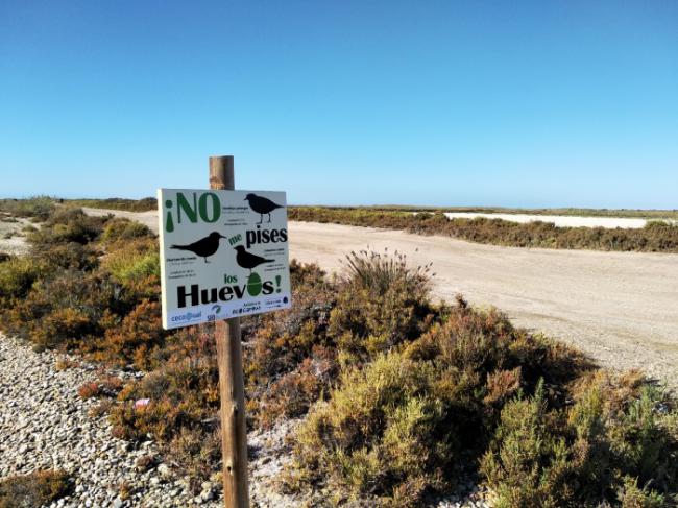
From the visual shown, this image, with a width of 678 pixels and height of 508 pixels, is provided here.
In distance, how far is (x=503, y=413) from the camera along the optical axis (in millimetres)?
4199

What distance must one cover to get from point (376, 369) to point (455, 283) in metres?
6.32

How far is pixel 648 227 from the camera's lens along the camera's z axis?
1903 cm

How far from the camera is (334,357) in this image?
6031 mm

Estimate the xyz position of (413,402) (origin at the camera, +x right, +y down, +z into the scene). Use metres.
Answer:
(0.68, 1.35, 4.11)

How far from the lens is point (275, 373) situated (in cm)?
606

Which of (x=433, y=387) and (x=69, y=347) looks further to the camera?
(x=69, y=347)

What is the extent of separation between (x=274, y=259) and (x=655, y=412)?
159 inches

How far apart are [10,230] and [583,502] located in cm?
3223

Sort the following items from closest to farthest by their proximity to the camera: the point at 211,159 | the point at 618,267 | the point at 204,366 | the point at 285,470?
1. the point at 211,159
2. the point at 285,470
3. the point at 204,366
4. the point at 618,267

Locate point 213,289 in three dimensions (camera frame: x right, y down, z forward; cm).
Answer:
(-79, 22, 283)

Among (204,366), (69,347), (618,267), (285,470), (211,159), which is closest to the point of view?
(211,159)

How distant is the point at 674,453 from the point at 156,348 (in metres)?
6.52

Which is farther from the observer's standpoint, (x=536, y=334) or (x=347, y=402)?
(x=536, y=334)

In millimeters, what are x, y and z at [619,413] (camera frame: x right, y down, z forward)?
(2623, 1495, 4238)

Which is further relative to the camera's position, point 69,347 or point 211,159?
point 69,347

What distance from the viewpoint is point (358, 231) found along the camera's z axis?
25.7 meters

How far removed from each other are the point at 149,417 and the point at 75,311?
3.97 metres

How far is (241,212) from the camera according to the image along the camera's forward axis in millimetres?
2936

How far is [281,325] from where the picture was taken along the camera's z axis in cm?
679

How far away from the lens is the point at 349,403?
14.5 ft

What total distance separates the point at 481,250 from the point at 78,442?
47.0ft

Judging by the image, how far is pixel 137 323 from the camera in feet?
25.8
